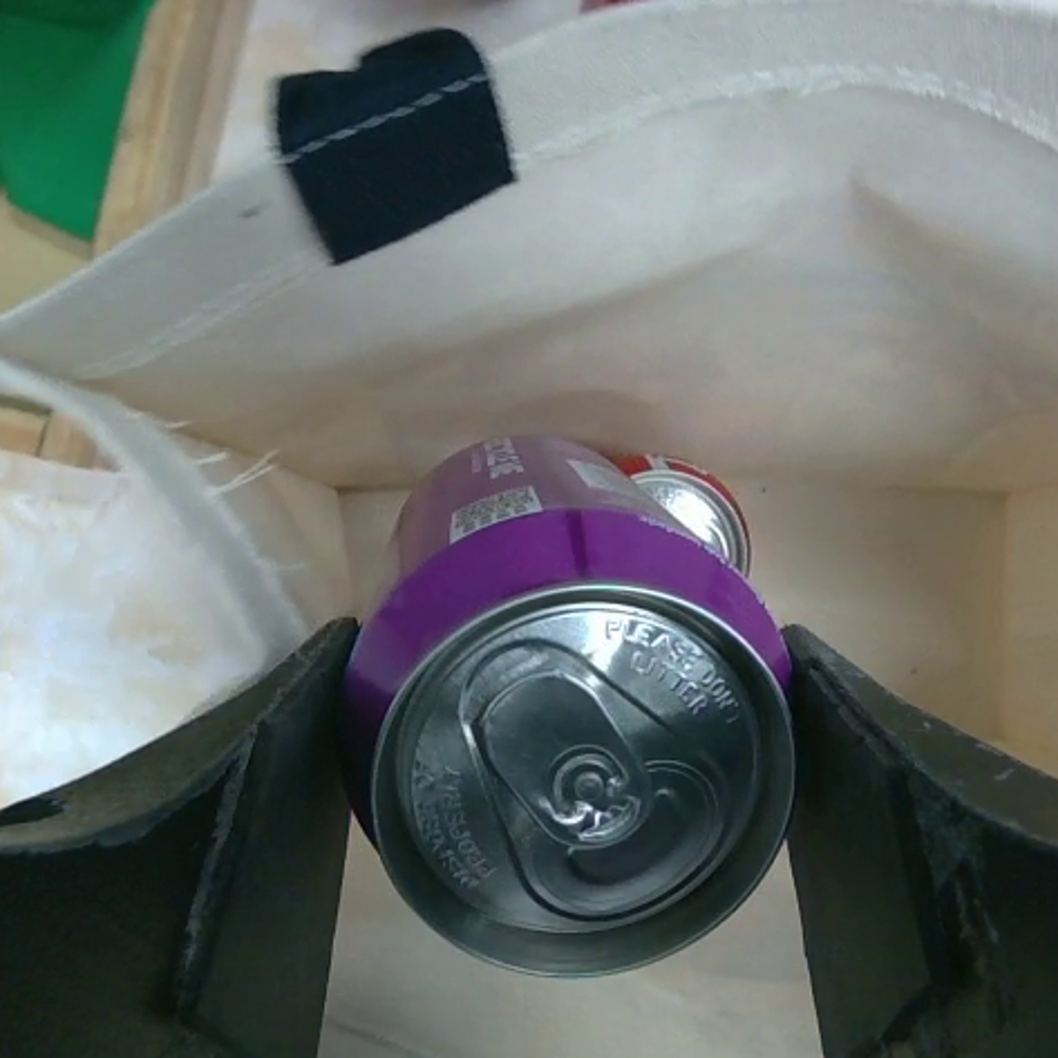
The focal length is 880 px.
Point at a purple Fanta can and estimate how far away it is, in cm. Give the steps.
Pixel: (571, 728)
Edge pixels: (347, 705), (786, 705)
Size in pixels = 786 − 347 = 439 px
Physical size ≈ 5.7 cm
Depth = focal length × physical size ÷ size in pixels = 880 × 5.7 ÷ 439 = 11.4 cm
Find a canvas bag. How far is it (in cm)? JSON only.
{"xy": [824, 251], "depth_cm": 22.6}
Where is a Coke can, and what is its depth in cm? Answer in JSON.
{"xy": [685, 490], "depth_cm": 27.2}
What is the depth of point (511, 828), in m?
0.108
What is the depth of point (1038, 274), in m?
0.204
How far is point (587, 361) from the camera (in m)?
0.280
